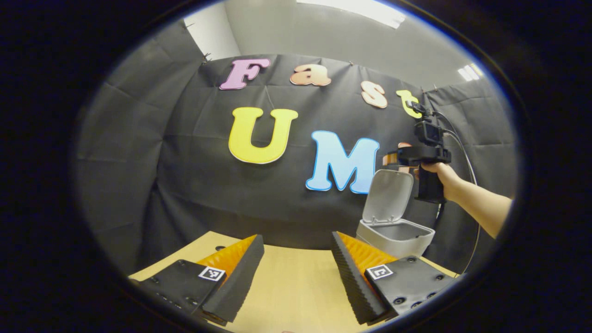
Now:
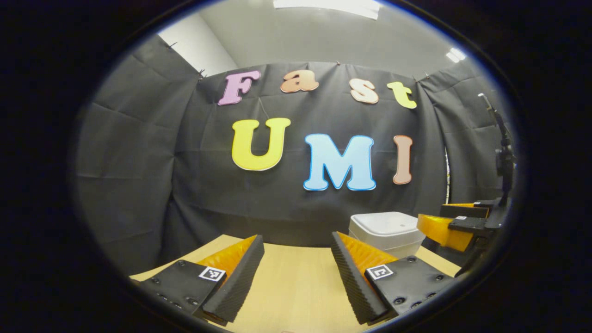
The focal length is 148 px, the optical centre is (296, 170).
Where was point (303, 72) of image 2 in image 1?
[315, 66]
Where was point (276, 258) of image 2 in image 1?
[274, 259]
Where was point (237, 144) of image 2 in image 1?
[236, 132]
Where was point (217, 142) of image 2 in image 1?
[213, 128]
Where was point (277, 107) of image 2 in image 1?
[284, 98]
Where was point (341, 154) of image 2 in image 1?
[347, 155]
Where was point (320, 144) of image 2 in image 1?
[327, 142]
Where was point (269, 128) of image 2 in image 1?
[274, 119]
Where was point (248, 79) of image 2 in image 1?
[256, 66]
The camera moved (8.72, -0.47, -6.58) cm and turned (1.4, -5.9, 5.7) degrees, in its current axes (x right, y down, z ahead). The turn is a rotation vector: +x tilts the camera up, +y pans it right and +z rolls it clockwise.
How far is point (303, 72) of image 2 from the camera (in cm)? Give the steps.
In image 1: (315, 66)
Lens distortion: too large to triangulate
Estimated depth: about 87.9 cm
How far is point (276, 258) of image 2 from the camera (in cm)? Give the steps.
In image 1: (274, 259)
Lens distortion: too large to triangulate
Estimated depth: about 59.4 cm
